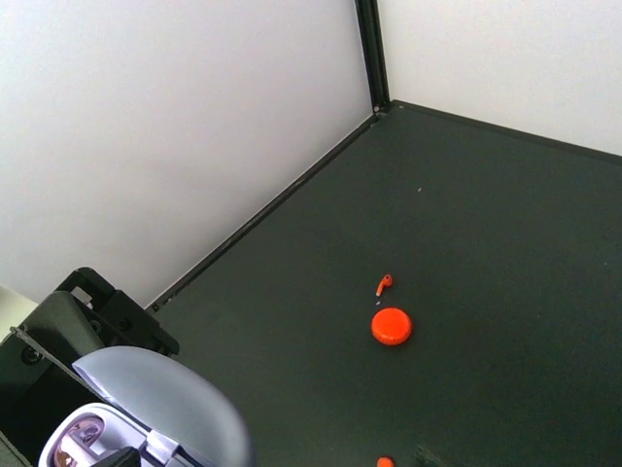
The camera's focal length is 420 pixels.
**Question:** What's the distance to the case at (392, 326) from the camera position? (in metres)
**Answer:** 0.550 metres, roughly.

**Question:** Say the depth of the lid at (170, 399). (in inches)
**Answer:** 4.1 inches.

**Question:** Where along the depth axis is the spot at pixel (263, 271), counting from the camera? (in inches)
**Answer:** The camera is 27.1 inches from the spot at pixel (263, 271).

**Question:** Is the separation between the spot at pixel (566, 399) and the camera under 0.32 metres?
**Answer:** No.

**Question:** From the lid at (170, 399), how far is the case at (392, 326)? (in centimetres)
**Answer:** Straight line: 47.3 centimetres.

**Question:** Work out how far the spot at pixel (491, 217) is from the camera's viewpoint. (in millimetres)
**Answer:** The depth is 653 millimetres.

